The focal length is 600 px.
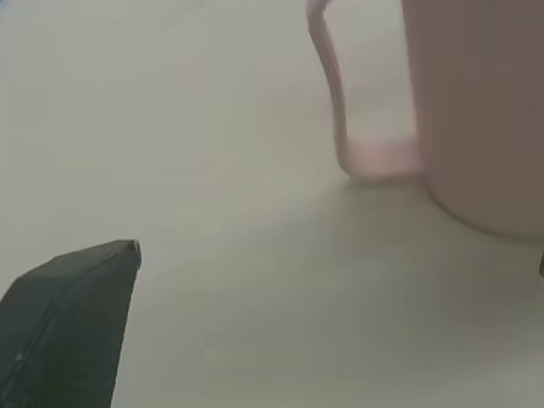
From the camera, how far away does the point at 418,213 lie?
20.9 centimetres

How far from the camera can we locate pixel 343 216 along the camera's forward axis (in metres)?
0.217

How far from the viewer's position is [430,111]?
0.176 meters

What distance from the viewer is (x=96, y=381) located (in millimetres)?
80

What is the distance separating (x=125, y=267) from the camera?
0.095 metres

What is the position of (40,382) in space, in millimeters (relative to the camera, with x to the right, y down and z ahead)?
(-25, 19, 65)

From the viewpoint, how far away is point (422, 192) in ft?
0.704

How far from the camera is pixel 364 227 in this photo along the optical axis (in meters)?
0.211

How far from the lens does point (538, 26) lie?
138 millimetres

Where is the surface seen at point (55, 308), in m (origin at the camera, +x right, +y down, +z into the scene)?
(-0.025, 0.012, 0.070)

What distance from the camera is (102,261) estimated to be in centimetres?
8.5

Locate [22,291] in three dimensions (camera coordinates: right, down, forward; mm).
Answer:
(-30, 11, 73)
